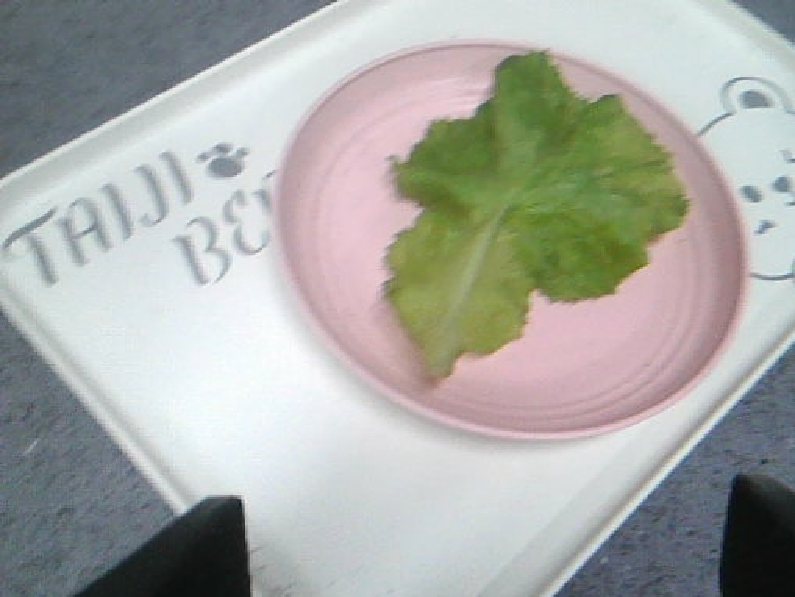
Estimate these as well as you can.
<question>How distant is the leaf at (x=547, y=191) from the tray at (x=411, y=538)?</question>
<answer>15.2 cm</answer>
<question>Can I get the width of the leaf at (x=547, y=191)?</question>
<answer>10.6 cm</answer>
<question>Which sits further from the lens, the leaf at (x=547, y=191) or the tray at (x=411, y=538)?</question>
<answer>the leaf</answer>
